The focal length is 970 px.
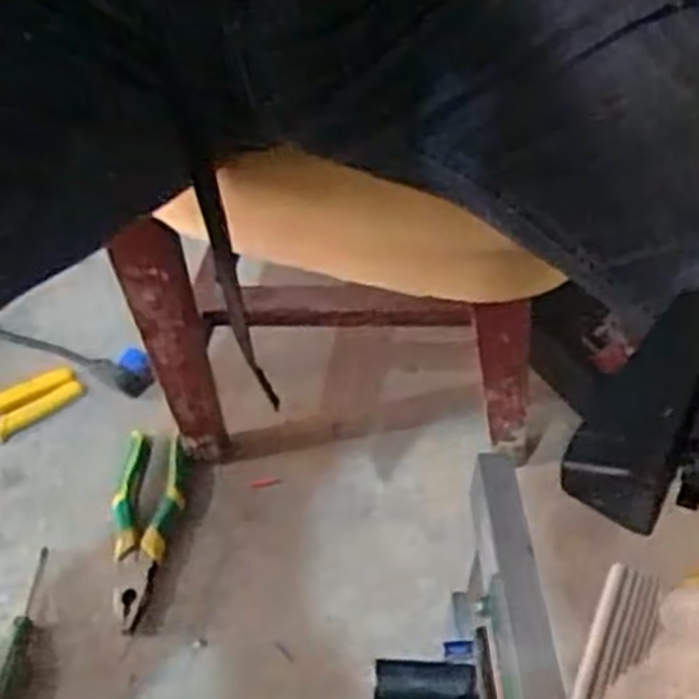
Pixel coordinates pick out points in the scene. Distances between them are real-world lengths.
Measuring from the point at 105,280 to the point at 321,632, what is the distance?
0.51m

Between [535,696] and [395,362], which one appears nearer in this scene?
[535,696]

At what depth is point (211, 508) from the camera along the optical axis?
85.3 centimetres

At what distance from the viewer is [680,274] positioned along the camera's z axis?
351mm

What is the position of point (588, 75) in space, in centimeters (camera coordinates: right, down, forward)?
(9.5, -10.7, 38.8)

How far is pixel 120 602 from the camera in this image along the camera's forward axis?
0.79 meters

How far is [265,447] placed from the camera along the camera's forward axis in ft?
2.93

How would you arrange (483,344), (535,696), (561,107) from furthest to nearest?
(483,344)
(561,107)
(535,696)

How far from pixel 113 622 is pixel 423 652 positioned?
25.0 centimetres

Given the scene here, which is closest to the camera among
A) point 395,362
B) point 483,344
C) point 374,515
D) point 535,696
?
point 535,696

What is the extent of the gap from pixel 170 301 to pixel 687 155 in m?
0.47

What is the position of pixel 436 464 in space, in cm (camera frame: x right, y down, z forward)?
(7.8, 10.2, 85.0)

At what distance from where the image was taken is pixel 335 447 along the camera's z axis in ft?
2.89

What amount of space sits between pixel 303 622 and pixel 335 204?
34.9 centimetres

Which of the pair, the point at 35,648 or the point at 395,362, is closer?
the point at 35,648

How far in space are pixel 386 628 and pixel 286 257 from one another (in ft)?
1.07

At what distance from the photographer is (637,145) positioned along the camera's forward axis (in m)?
0.37

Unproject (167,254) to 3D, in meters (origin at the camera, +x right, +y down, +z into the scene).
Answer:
(-0.128, -0.065, 0.725)

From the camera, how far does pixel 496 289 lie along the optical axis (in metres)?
0.60

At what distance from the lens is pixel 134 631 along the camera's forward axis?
75.9 centimetres

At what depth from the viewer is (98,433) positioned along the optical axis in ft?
3.00

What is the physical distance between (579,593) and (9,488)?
51.6 cm

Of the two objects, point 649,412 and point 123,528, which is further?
point 123,528
